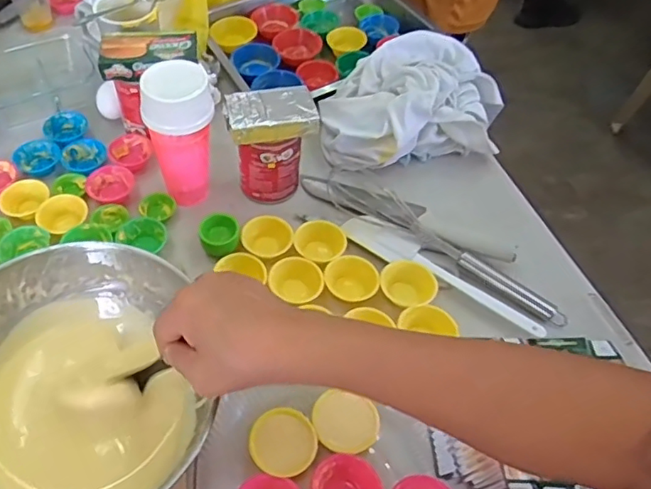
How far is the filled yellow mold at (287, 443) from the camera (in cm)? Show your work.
Endpoints: (247, 443), (318, 443)
True size ≈ 6.1 cm
Size in pixels = 318 − 247 = 71 px
Focal length ≈ 550 px
Distance = focal length × true size / size in pixels = 550 × 6.1 / 71 = 47.3 cm
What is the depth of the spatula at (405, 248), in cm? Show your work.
Endpoints: (342, 225), (546, 329)
True size ≈ 24.5 cm
Size in pixels = √((546 − 342)² + (329 − 225)²) = 229 px
Distance = focal length × true size / size in pixels = 550 × 24.5 / 229 = 58.8 cm
